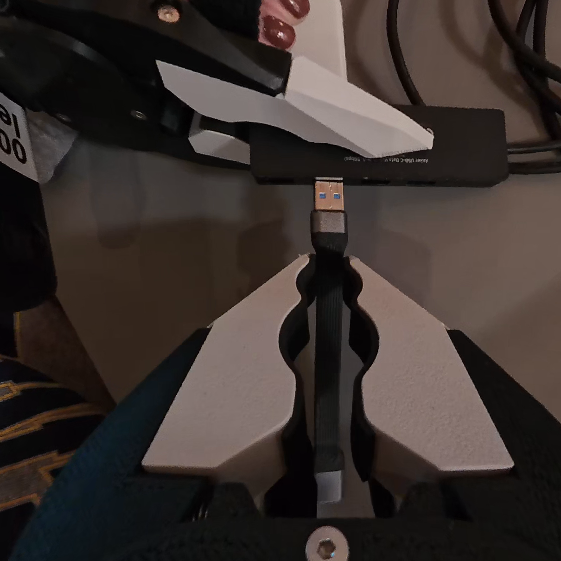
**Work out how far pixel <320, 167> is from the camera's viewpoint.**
147 millimetres

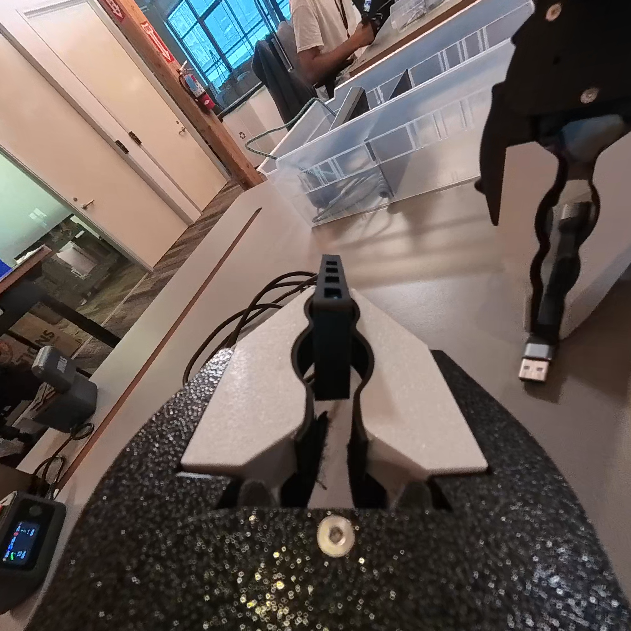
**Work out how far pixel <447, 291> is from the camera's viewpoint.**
233 millimetres

